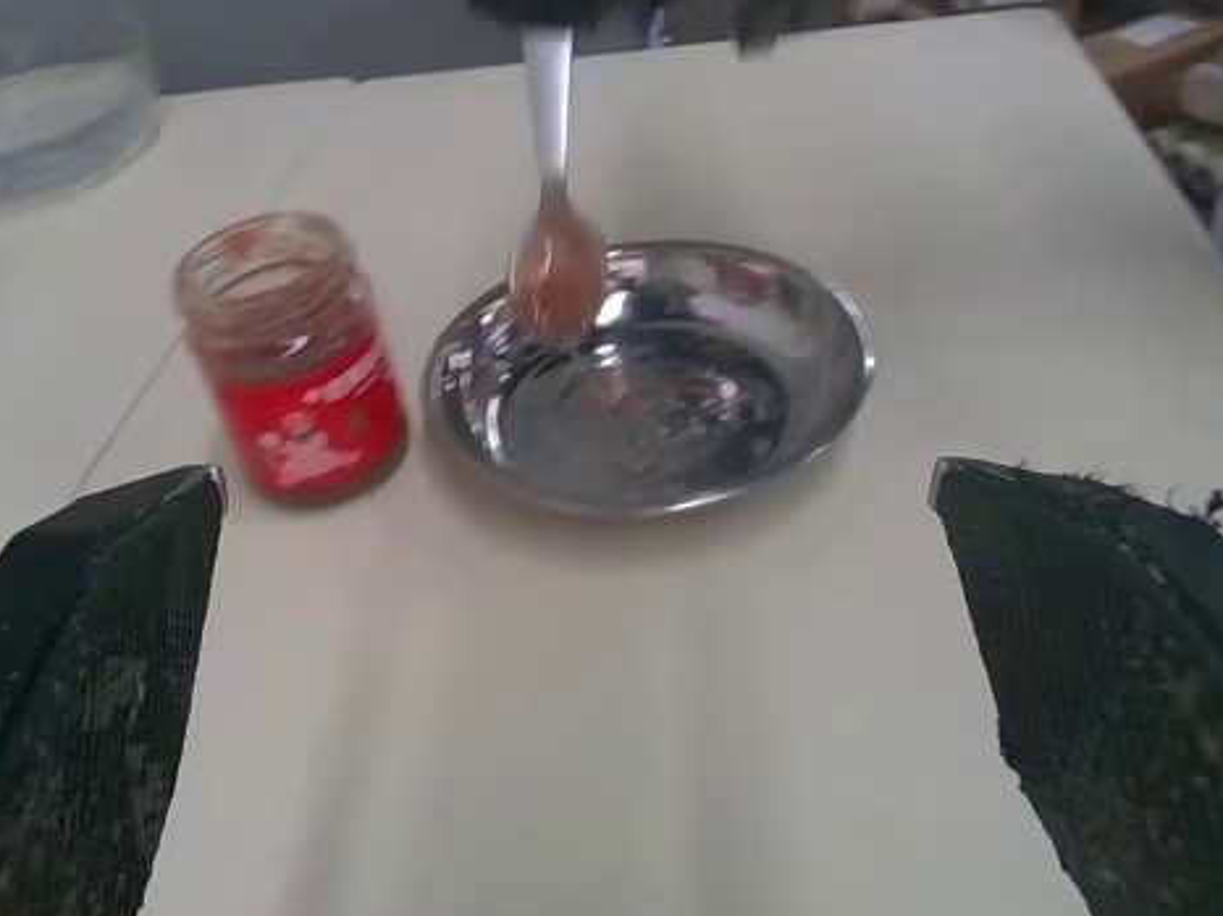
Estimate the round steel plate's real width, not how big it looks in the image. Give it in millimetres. 138 mm
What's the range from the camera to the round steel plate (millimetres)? 346 mm
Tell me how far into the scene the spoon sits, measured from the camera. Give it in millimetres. 294 mm
